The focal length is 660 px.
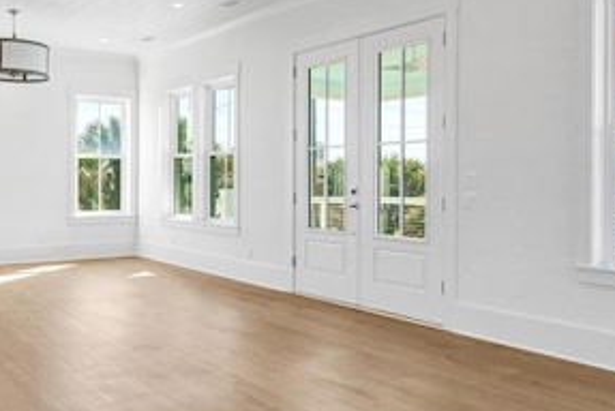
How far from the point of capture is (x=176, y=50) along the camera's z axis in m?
8.26

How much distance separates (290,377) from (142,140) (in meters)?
6.08

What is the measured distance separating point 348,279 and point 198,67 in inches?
137

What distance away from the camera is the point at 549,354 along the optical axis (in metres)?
4.32

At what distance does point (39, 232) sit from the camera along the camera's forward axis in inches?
328

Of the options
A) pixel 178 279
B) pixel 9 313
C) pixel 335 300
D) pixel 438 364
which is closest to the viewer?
pixel 438 364

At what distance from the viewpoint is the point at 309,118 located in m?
6.34

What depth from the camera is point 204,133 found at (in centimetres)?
789

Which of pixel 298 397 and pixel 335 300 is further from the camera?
pixel 335 300

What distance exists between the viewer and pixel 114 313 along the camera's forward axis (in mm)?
5209

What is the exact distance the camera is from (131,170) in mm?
9126

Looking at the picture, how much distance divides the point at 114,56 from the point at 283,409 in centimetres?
694

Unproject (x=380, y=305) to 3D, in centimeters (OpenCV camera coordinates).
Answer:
(58, 82, 555)

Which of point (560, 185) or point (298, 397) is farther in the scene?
point (560, 185)

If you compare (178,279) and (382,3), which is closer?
(382,3)

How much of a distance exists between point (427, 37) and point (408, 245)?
161cm

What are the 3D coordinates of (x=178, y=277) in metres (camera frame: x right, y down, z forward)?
(-1.47, 0.81, 7.33)

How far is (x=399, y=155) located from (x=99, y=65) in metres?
5.10

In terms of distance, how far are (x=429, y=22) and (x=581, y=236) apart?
77.8 inches

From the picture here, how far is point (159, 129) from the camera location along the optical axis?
8.56 m

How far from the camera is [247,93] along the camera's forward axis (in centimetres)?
709

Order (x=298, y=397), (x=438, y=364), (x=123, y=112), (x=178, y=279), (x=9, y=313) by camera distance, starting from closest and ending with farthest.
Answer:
(x=298, y=397)
(x=438, y=364)
(x=9, y=313)
(x=178, y=279)
(x=123, y=112)

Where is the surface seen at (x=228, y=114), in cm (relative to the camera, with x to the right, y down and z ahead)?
(-95, -107, 763)
